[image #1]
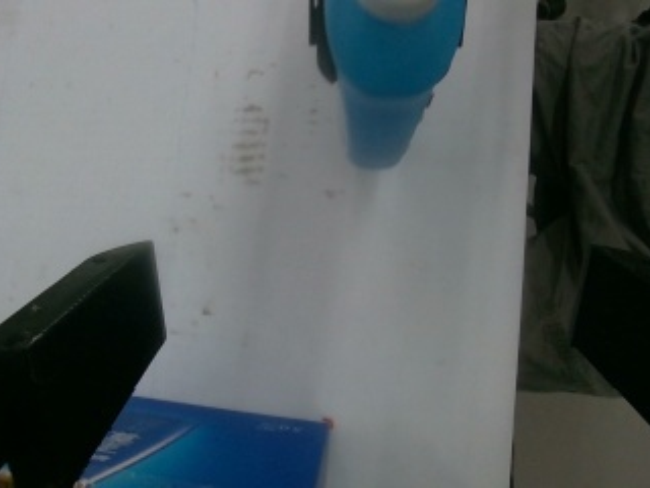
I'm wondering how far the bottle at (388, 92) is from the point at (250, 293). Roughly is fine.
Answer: 9 inches.
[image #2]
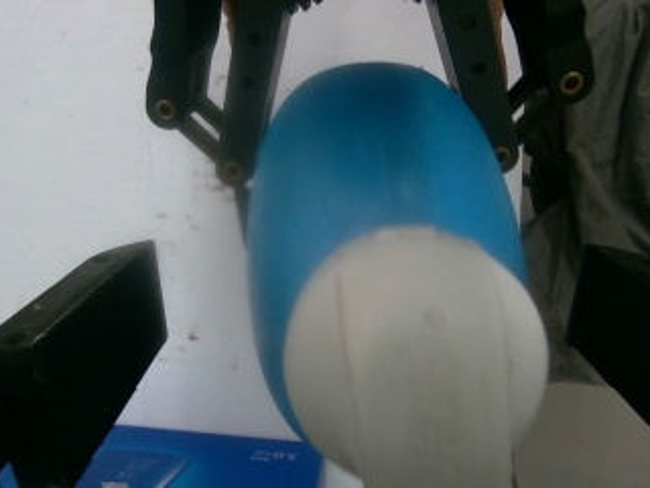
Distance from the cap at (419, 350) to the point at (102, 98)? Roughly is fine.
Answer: 16 inches.
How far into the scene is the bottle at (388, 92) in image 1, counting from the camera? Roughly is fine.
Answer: 7 inches.
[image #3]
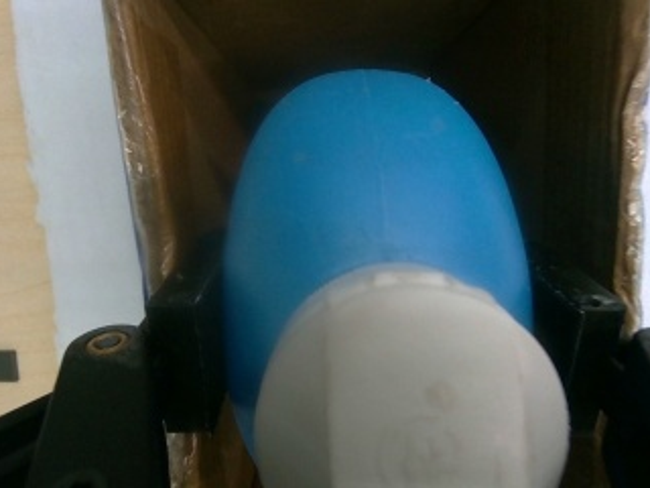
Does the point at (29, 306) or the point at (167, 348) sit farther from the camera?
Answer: The point at (29, 306).
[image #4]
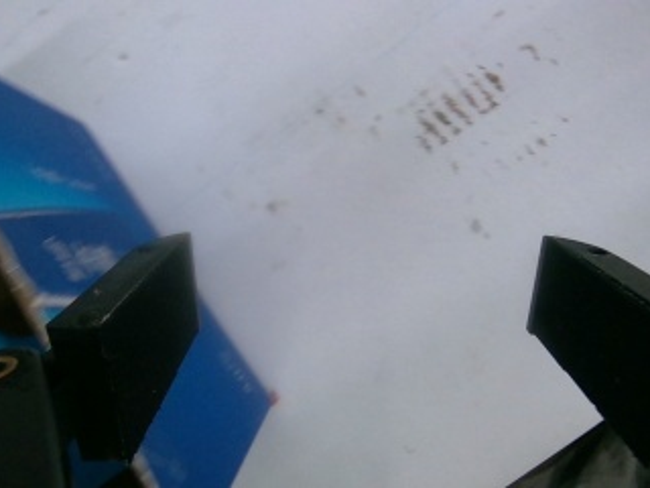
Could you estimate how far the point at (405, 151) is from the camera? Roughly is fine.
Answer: 12 inches.
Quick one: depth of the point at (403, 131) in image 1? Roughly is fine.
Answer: 10 inches.
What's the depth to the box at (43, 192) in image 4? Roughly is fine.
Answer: 8 inches.
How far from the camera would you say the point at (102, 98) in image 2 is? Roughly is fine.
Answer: 15 inches.
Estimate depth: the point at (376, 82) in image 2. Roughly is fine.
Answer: 3 inches.
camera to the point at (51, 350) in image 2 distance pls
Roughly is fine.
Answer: 3 inches.
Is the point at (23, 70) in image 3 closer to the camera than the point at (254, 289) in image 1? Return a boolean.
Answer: True
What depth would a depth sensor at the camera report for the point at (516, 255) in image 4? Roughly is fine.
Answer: 12 inches.
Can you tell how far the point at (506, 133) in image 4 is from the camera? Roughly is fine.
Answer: 12 inches.
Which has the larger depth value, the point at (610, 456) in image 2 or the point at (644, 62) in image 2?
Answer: The point at (610, 456) in image 2.
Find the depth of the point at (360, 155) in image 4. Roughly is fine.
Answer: 12 inches.
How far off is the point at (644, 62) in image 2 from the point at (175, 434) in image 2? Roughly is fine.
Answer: 22 inches.
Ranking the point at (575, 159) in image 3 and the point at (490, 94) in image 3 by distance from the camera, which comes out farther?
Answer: The point at (490, 94) in image 3.
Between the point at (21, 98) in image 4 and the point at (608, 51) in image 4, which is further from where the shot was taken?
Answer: The point at (608, 51) in image 4.
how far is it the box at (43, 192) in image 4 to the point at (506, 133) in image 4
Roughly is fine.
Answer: 11 inches.
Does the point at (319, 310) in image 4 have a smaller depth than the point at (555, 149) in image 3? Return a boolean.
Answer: False
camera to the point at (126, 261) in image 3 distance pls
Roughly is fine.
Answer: 10 inches.
